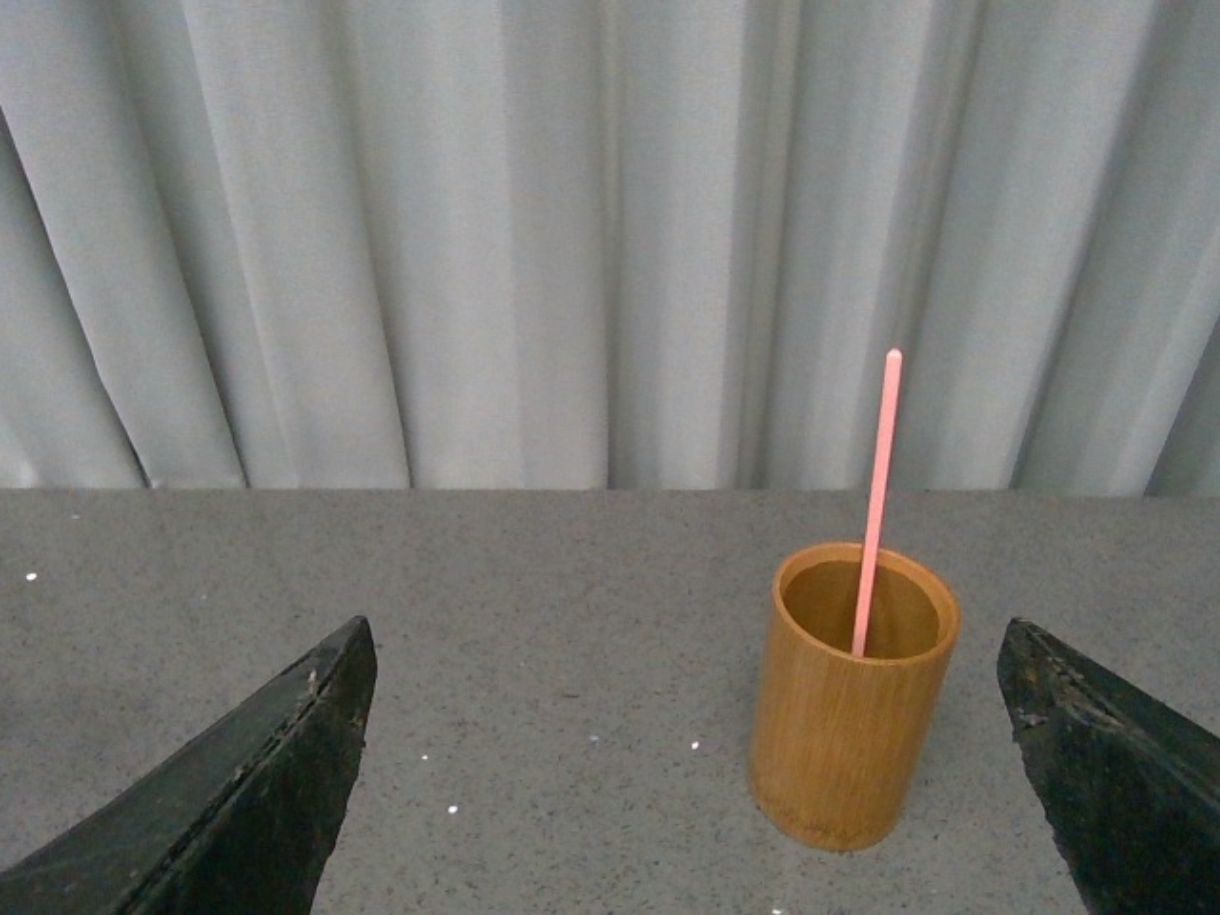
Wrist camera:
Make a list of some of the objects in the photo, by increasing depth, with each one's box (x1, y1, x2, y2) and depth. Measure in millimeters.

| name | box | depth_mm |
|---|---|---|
| orange cup | [749, 543, 961, 850] | 331 |
| pink straw | [852, 349, 902, 658] | 359 |
| gray curtain | [0, 0, 1220, 494] | 532 |

